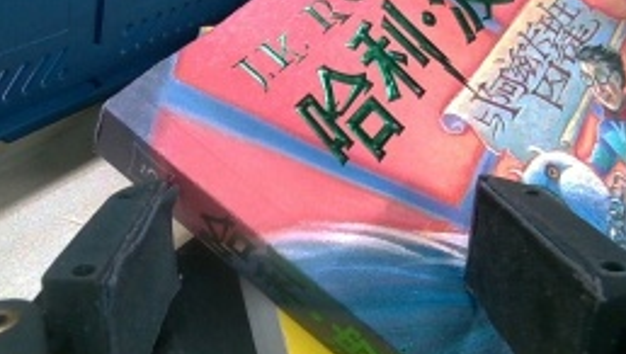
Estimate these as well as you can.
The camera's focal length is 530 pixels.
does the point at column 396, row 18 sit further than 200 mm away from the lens Nope
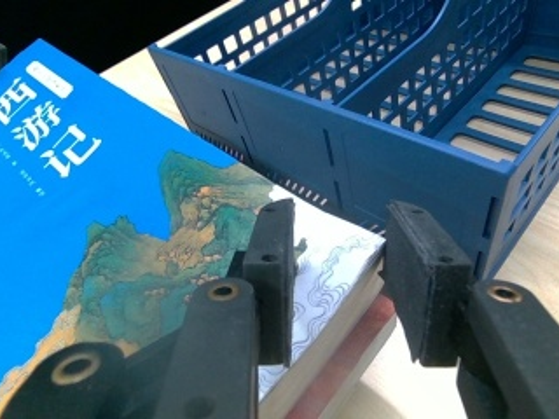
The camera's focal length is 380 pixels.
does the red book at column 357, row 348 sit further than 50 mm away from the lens Yep
